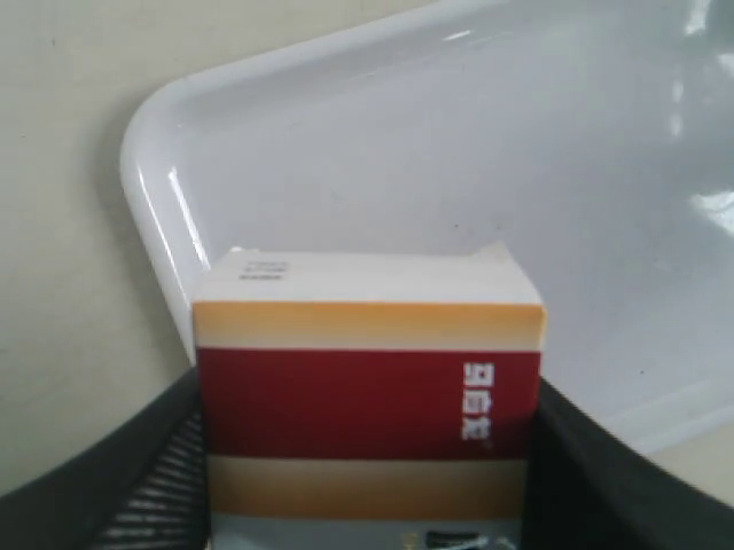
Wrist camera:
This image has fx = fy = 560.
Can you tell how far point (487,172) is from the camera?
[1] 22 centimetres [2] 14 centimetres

[1] 22 centimetres

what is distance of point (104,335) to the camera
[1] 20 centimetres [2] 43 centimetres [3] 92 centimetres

[1] 20 centimetres

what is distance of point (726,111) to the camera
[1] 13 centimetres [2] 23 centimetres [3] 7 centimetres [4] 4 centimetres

[2] 23 centimetres

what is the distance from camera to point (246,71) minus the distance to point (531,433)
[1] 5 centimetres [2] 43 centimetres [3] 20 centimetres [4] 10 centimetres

[4] 10 centimetres

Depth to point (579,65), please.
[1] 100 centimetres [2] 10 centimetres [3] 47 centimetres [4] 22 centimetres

[4] 22 centimetres

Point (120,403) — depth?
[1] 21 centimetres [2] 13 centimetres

[1] 21 centimetres

